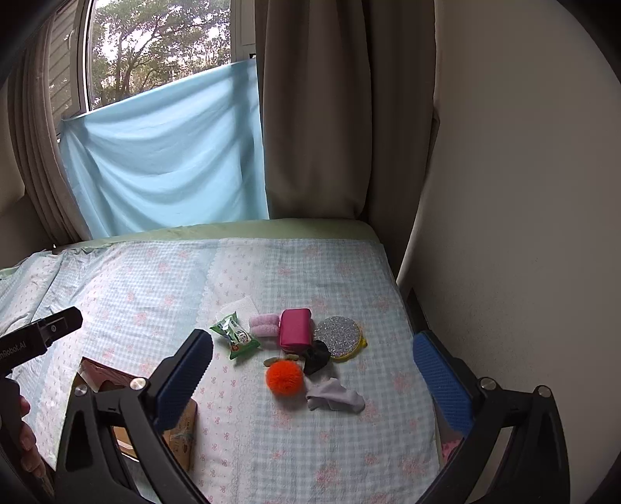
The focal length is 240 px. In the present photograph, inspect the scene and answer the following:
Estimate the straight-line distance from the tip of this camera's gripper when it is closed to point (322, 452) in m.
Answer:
0.38

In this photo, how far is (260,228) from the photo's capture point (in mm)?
853

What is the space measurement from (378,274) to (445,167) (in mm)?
394

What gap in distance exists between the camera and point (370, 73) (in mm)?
542

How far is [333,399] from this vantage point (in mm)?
399

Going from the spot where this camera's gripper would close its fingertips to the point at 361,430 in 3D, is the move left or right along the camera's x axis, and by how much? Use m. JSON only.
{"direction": "right", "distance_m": 0.097}

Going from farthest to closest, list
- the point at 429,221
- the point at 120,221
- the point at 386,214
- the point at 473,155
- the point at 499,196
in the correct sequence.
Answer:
the point at 120,221
the point at 386,214
the point at 429,221
the point at 473,155
the point at 499,196

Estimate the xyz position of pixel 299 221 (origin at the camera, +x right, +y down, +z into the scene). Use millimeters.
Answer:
(-41, -159, 882)

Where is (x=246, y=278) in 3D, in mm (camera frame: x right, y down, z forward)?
(-185, 41, 673)

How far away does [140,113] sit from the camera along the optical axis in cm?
71.1

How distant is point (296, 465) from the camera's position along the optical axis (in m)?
0.32

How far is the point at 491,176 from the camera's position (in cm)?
40.1

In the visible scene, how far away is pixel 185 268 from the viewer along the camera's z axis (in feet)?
2.31

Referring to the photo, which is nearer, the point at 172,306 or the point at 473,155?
the point at 473,155

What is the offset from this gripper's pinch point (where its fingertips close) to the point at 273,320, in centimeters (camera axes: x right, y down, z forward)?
(-8.3, 8.9, 38.7)

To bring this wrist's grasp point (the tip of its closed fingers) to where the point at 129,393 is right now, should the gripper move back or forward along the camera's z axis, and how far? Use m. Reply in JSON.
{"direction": "back", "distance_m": 0.074}

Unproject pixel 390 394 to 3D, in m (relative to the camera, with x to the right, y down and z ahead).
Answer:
(0.165, 0.269, 0.420)

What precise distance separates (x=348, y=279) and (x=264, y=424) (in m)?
0.43

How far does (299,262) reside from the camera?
2.340ft

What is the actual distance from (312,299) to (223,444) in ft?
1.37

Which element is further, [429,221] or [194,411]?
[429,221]

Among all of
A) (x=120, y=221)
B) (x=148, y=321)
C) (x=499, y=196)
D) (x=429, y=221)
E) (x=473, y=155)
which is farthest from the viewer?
(x=120, y=221)

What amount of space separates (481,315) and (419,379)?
0.22m

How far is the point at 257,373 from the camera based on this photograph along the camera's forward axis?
47.1cm

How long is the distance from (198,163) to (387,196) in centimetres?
82.1

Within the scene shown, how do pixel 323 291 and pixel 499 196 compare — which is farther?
pixel 323 291

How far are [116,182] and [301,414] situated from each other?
1362 millimetres
